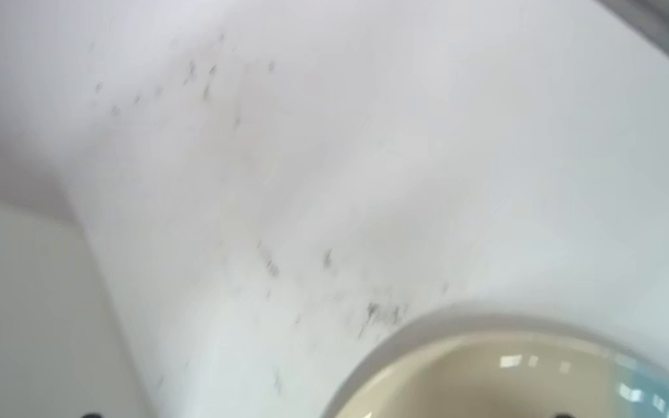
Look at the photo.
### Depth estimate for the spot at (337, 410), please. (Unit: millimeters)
219 mm

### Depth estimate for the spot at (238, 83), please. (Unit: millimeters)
274 mm

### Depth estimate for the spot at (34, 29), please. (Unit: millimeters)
324 mm

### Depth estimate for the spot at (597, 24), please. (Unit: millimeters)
236 mm

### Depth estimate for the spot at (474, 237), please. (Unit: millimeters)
224 mm

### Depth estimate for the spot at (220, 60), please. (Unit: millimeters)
282 mm

